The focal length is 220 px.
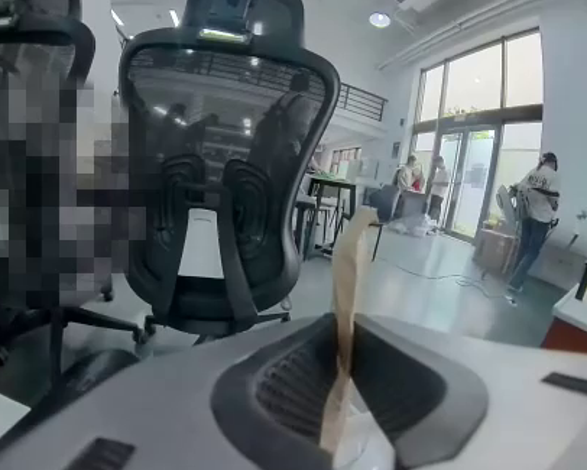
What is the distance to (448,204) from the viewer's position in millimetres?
3648

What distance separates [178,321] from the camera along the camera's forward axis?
1.724 feet

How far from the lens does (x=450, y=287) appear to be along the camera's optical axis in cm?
165.9

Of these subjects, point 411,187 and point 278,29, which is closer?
point 278,29

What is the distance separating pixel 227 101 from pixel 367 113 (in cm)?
581.4

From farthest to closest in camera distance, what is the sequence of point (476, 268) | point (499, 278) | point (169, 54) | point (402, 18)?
point (402, 18) → point (476, 268) → point (499, 278) → point (169, 54)

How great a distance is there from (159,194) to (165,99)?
0.709 feet

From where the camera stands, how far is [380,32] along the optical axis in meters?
3.908

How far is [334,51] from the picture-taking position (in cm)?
424.3

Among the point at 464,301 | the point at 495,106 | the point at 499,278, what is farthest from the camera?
the point at 495,106

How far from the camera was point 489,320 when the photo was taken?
1.129 metres

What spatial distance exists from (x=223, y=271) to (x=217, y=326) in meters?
0.163

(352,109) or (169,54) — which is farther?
(352,109)

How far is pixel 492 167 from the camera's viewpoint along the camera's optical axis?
8.756 ft

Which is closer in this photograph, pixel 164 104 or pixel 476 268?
pixel 164 104

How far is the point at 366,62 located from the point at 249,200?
6148 millimetres

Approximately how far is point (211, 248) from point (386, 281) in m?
1.623

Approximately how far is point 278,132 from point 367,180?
18.400ft

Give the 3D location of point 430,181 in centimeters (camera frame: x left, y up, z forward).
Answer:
(-281.5, 107.7, 384.8)

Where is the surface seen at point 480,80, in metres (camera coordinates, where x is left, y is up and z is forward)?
(-3.505, 2.954, 2.565)

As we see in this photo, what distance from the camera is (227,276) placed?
1.671ft

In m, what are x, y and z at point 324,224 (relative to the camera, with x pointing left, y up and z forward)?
(-0.350, 0.112, 2.466)

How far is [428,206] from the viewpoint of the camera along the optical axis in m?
3.597
